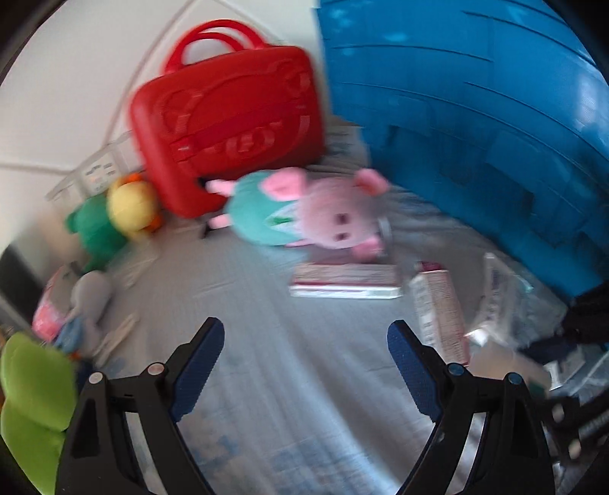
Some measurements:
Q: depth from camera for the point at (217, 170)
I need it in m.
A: about 0.291 metres
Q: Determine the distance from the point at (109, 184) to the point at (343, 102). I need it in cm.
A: about 40.5 centimetres
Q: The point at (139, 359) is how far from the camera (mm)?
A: about 183 millimetres
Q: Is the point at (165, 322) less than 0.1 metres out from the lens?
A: no
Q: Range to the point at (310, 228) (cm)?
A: about 18.2 centimetres
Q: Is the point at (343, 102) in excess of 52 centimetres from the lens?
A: no
